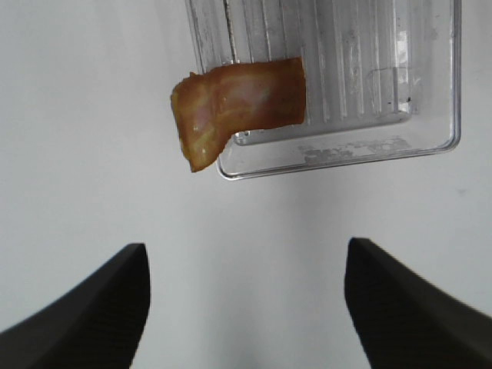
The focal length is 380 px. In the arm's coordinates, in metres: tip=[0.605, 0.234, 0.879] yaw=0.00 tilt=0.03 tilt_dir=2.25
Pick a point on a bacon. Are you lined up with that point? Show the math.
Bacon: at (226, 101)
Where the gripper would land: (246, 143)
Error right in the picture ≈ -0.013 m
Error up in the picture ≈ 0.030 m
Picture right, in the arm's axes = (cos(yaw), sin(yaw)) = (cos(0.00), sin(0.00)) = (1.000, 0.000)
Picture up, in the arm's axes = (-sin(yaw), cos(yaw)) = (0.000, 1.000)
Move = error right * picture right + error up * picture up = -0.013 * (1.000, 0.000) + 0.030 * (0.000, 1.000) = (-0.013, 0.030) m
New position = tip + move = (0.605, 0.234) + (-0.013, 0.030) = (0.592, 0.264) m
Distance to move = sqrt((-0.013)^2 + 0.030^2) = 0.033 m
Lined up (within 0.02 m)? 0.033 >= 0.02, so no
